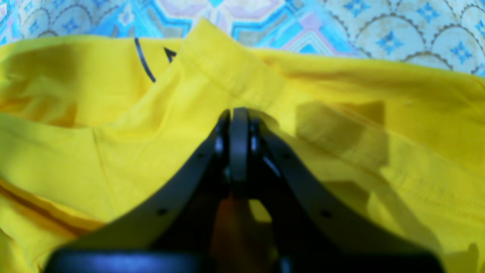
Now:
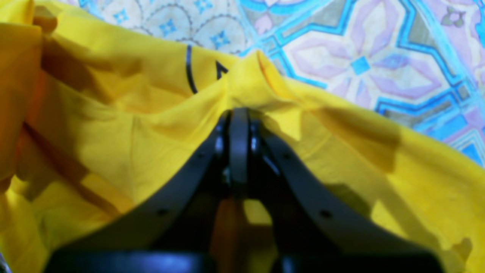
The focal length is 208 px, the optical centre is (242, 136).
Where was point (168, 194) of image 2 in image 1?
on the gripper
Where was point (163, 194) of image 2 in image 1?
on the gripper
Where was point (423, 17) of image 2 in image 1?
out of view
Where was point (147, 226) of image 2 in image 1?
on the gripper
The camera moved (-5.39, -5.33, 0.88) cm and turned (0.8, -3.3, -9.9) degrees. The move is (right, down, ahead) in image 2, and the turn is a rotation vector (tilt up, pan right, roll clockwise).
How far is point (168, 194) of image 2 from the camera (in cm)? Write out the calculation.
Same point in image 1: it moves with the camera, so can't triangulate
Estimated depth ≈ 6.3 cm
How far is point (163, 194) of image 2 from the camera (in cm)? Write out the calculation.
Same point in image 1: it moves with the camera, so can't triangulate
Estimated depth ≈ 6.3 cm
